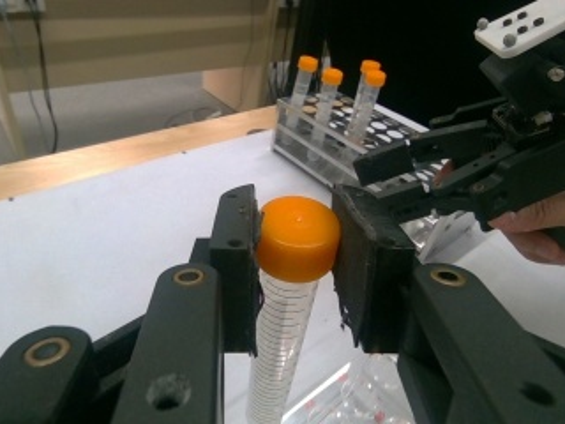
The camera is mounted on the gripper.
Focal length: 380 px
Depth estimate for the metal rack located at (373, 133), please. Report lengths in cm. About 43.5 cm.
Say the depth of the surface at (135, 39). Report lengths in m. About 1.461 m.
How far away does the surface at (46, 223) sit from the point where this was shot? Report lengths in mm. About 347 mm.
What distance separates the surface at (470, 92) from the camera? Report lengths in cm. About 113.6 cm.
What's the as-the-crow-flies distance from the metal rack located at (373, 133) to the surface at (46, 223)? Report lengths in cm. About 35.0 cm.
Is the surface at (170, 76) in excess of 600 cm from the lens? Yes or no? No.
